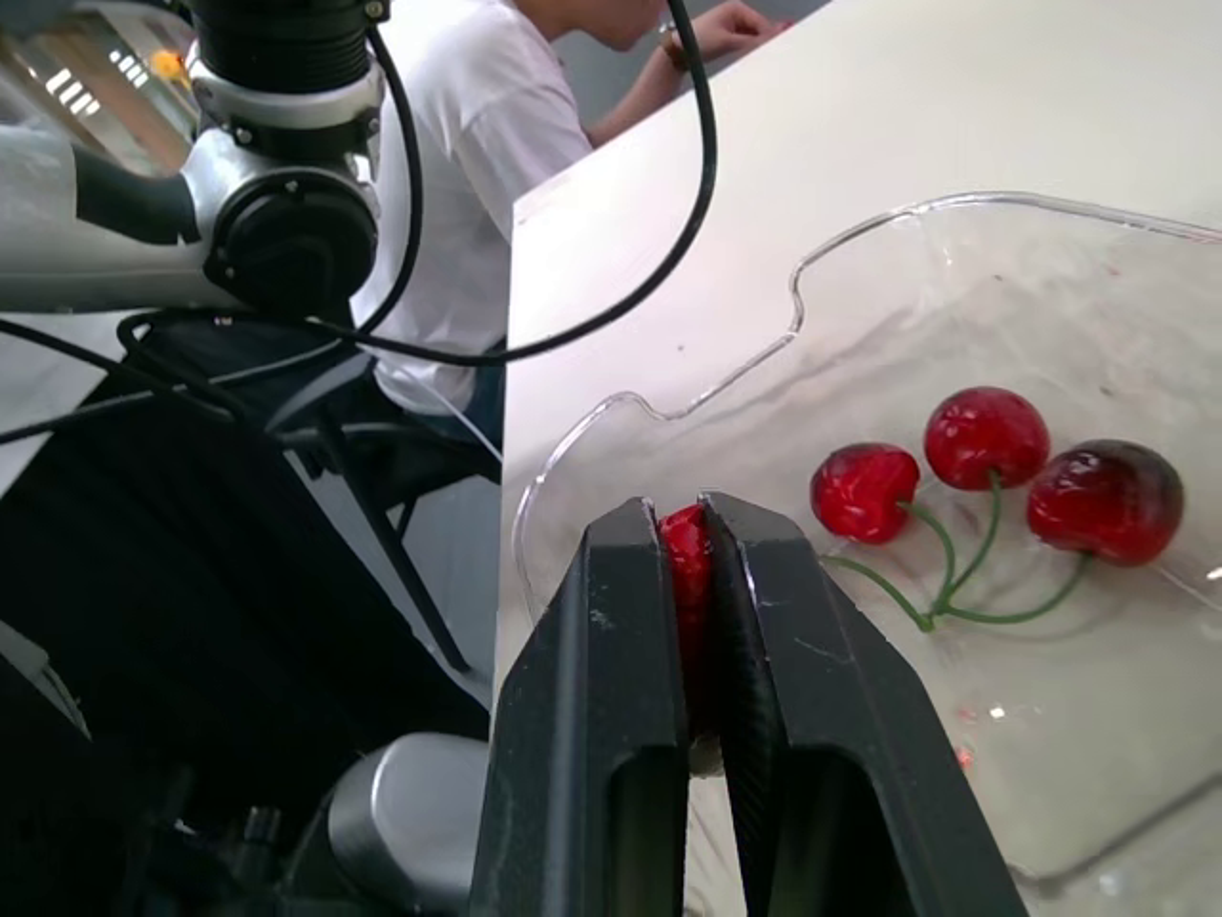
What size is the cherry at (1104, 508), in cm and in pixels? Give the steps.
Physical size: about 2.9 cm
Opposite edges: (1092, 553), (1123, 441)
Size in pixels = sqrt((1123 - 1092)^2 + (553 - 441)^2) = 116 px
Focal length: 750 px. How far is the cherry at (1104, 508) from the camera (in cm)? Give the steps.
Distance = focal length * physical size / size in pixels = 750 * 2.9 / 116 = 18.8 cm
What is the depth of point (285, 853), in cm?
51.8
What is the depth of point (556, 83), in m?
0.841
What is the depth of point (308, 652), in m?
0.825
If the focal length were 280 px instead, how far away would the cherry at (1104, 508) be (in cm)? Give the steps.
Distance = focal length * physical size / size in pixels = 280 * 2.9 / 116 = 7.0 cm
